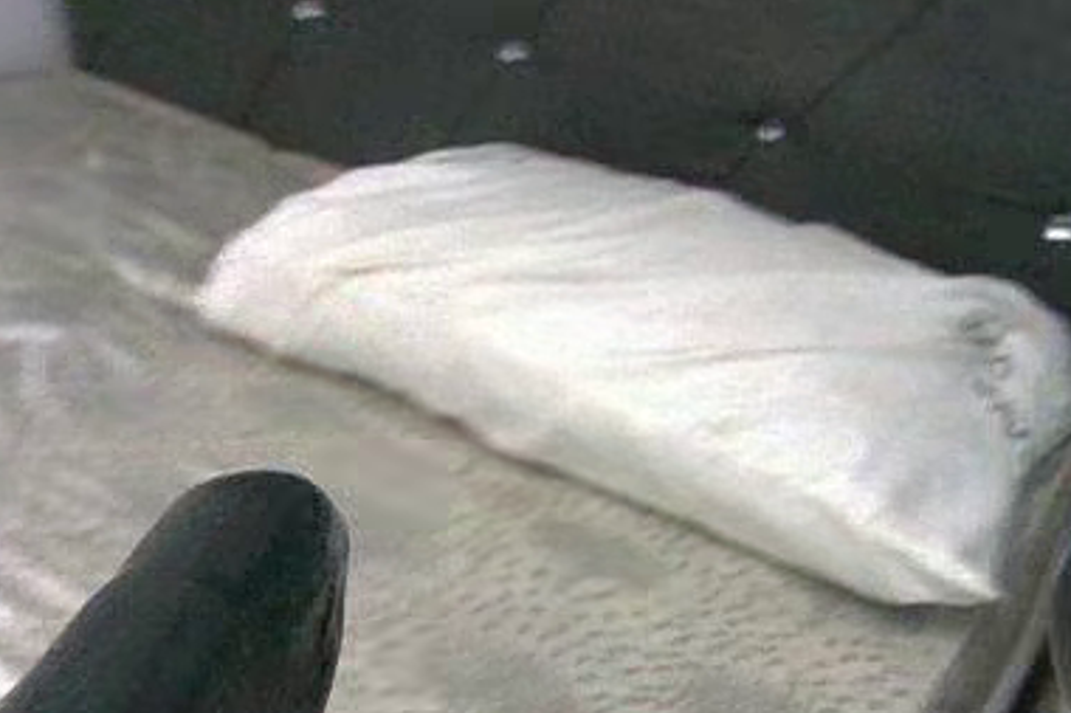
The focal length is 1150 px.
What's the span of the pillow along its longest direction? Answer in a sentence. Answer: The physical length of the pillow comes to roughly 61.0cm.
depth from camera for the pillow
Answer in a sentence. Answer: Relative to the camera, the pillow sits at a depth of 78.6cm.
